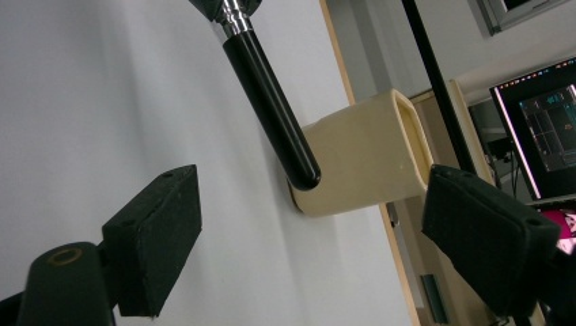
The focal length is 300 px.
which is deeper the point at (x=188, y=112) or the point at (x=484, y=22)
The point at (x=484, y=22).
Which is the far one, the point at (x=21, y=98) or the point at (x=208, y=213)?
The point at (x=208, y=213).
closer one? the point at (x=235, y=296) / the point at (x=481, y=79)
That's the point at (x=235, y=296).
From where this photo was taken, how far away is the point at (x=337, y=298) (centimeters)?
It's about 27.5 centimeters away.
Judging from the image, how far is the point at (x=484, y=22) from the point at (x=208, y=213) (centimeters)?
It's about 145.8 centimeters.
